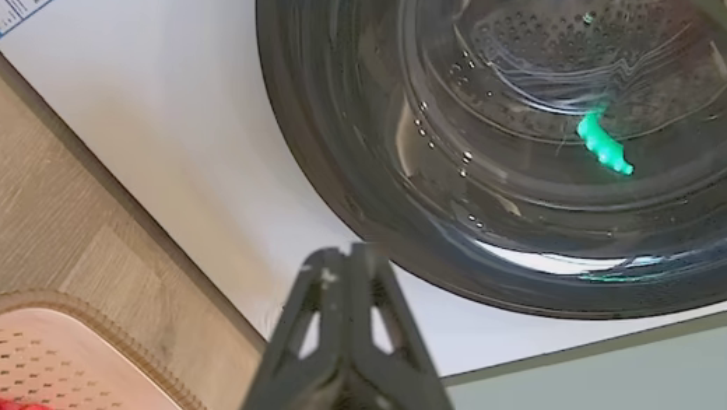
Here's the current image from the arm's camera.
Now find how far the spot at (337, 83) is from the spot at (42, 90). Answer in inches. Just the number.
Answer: 11.1
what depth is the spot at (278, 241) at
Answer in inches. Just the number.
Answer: 26.1
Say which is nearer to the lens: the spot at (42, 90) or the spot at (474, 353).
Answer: spot at (42, 90)
